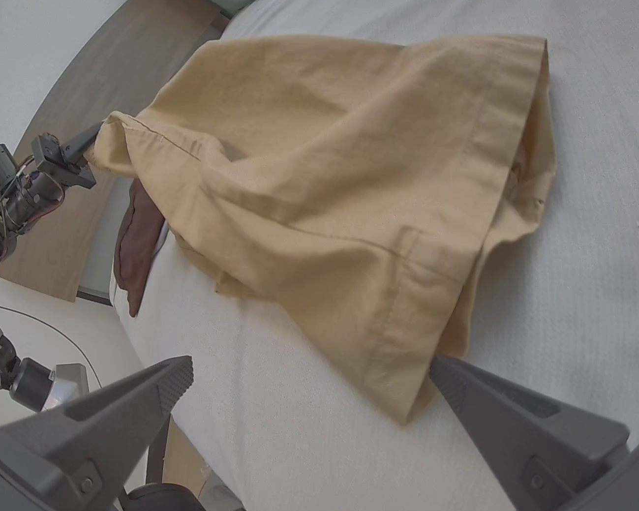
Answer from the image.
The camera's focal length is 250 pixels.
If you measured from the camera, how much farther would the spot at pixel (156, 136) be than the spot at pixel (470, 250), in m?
0.120 m
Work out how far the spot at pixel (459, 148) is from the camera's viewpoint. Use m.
0.090 m
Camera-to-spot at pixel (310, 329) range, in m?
0.126 m
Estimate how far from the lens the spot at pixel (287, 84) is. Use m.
0.161 m
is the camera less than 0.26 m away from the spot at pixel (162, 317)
no
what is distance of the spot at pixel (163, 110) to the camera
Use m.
0.215 m
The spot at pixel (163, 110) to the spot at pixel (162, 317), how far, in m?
0.276 m
